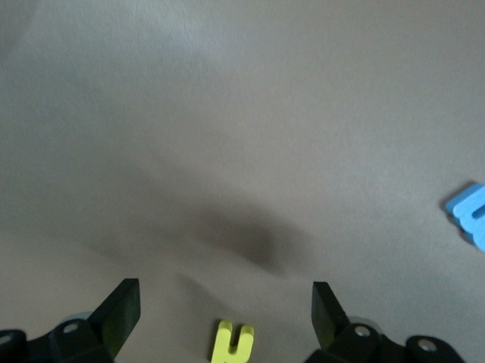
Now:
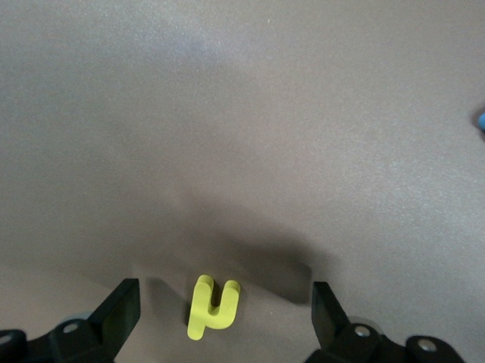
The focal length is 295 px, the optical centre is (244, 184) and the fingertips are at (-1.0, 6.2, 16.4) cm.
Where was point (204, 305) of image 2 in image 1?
[225, 346]
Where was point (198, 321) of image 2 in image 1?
[220, 358]
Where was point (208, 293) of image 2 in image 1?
[227, 337]
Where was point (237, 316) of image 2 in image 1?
[252, 355]
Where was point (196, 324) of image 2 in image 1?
[218, 360]
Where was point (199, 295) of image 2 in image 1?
[220, 339]
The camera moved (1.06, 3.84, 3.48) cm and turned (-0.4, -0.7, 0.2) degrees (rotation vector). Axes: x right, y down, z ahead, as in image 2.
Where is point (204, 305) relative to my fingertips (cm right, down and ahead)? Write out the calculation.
In image 1: (225, 346)
Lens distortion: small
Without the rotation = (225, 346) rotated by (0.4, 0.7, -0.2) degrees = (229, 343)
Disparity in y = 343 - 305 = 38 px
Pixels from centre = 343 - 184 = 159 px
Depth = (focal length * move down - pixels from centre * move ahead) / disparity = (295 * 3.84 - 159 * 3.48) / 38 = (1132.8 - 553.32) / 38 = 579.48 / 38 = 15.2 cm
Right of the camera = (x - centre x) * depth / focal length = (204 - 244) * 15.2 / 295 = -2.1 cm
Down from the camera = (y - centre y) * depth / focal length = (305 - 184) * 15.2 / 295 = 6.2 cm
Offset = (right, down, depth) - fingertips = (-2.1, 6.2, 15.2) - (-1.0, 6.2, 16.4) = (-1.1, 0.0, -1.2) cm
Would the fingertips close on that exact spot? yes
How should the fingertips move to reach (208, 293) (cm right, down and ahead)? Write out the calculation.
In image 1: (227, 337)
Lens distortion: small
Without the rotation = (227, 337) rotated by (0.4, 0.7, -0.2) degrees = (231, 334)
Disparity in y = 334 - 293 = 41 px
Pixels from centre = 334 - 184 = 150 px
Depth = (focal length * move down - pixels from centre * move ahead) / disparity = (295 * 3.84 - 150 * 3.48) / 41 = (1132.8 - 522) / 41 = 610.8 / 41 = 14.9 cm
Right of the camera = (x - centre x) * depth / focal length = (208 - 244) * 14.9 / 295 = -1.8 cm
Down from the camera = (y - centre y) * depth / focal length = (293 - 184) * 14.9 / 295 = 5.5 cm
Offset = (right, down, depth) - fingertips = (-1.8, 5.5, 14.9) - (-1.0, 6.2, 16.4) = (-0.8, -0.7, -1.5) cm
Would the fingertips close on that exact spot? yes
